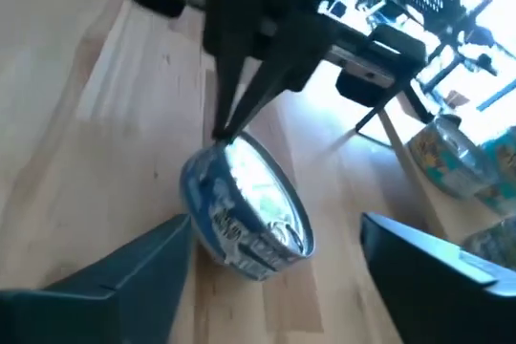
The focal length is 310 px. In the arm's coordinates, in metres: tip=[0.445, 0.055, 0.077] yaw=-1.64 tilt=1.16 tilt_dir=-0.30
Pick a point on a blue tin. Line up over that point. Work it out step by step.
Blue tin: at (243, 204)
Going straight down, the gripper lands at: (194, 304)
Error right in the picture ≈ -0.002 m
Error up in the picture ≈ 0.024 m
Picture right, in the arm's axes = (cos(yaw), sin(yaw)) = (cos(-1.64), sin(-1.64)) = (-0.069, -0.998)
Picture up, in the arm's axes = (-sin(yaw), cos(yaw)) = (0.998, -0.069)
Move = error right × picture right + error up × picture up = -0.002 × (-0.069, -0.998) + 0.024 × (0.998, -0.069) = (0.024, 0.000) m
Goal = tip + move = (0.445, 0.055) + (0.024, 0.000) = (0.469, 0.055) m
Distance to move = √(0.024² + 0.000²) = 0.024 m
Lined up before the move (within 0.02 m)? 0.024 ≥ 0.02, so no
